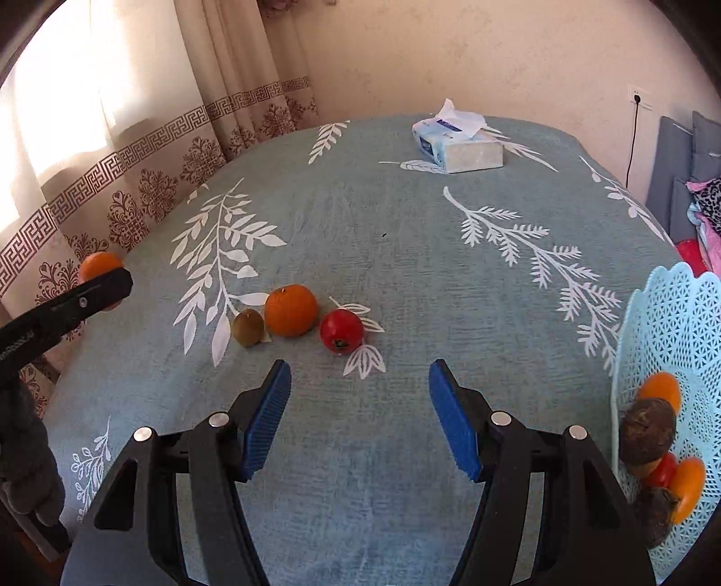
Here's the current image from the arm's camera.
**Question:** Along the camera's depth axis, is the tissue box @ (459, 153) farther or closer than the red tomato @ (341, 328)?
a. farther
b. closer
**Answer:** a. farther

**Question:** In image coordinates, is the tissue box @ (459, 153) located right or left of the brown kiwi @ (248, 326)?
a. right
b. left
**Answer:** a. right

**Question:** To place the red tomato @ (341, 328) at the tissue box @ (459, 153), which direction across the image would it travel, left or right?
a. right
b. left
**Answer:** a. right

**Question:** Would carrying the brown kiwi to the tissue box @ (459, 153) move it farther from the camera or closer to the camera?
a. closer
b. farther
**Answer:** b. farther

